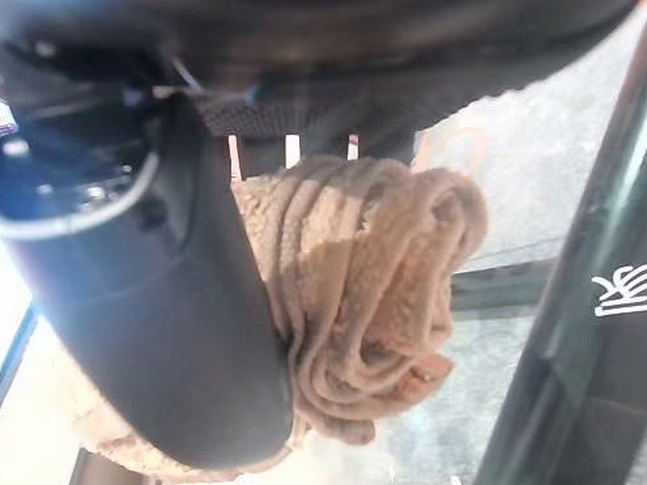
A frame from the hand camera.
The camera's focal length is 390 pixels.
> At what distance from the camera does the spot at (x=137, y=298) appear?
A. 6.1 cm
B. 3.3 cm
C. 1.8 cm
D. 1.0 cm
A.
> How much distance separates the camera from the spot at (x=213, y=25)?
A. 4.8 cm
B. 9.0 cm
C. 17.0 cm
A.
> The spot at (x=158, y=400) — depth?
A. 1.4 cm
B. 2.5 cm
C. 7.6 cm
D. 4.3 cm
C.
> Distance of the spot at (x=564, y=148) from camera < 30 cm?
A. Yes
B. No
B.
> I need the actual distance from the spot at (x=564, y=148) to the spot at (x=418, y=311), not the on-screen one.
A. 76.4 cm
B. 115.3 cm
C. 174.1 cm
A.
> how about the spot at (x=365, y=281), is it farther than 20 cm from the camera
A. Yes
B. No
B.
